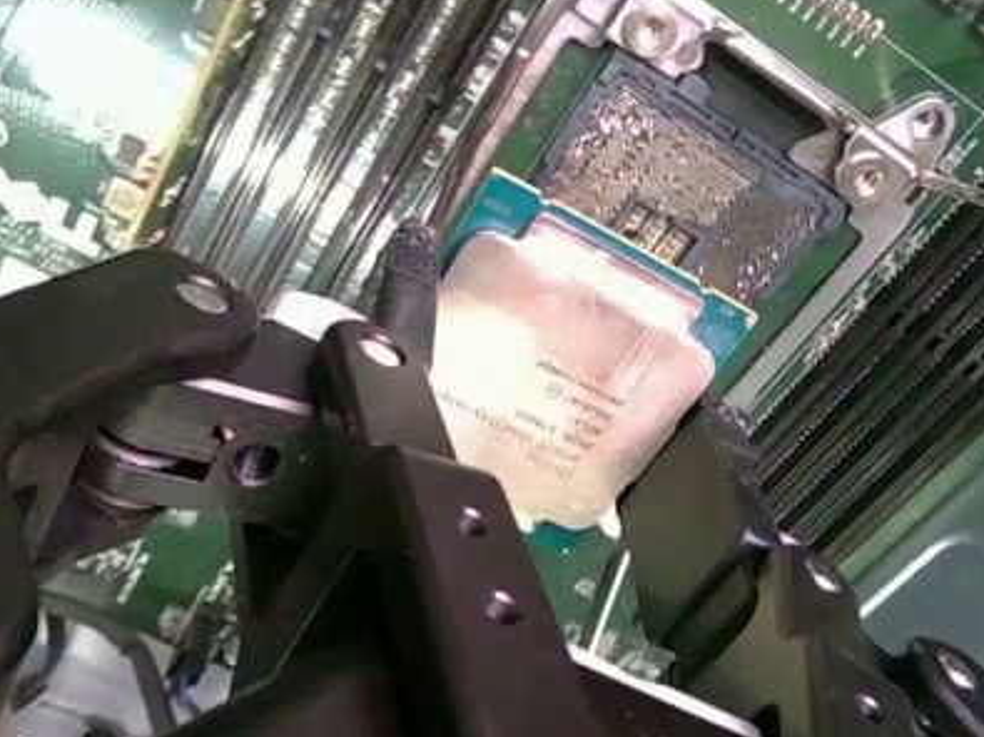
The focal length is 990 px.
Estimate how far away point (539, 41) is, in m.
0.162
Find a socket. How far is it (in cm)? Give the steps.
Location: (691, 163)
Endpoints: (568, 113), (805, 256)
Size in the image = sqrt((805 - 568)**2 + (256 - 113)**2) = 277 px
True size ~ 5.1 cm
Depth = focal length * true size / size in the image = 990 * 5.1 / 277 = 18.2 cm
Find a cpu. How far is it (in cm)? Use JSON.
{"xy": [564, 382], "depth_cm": 14.5}
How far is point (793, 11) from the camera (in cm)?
16.0
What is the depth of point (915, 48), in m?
0.163
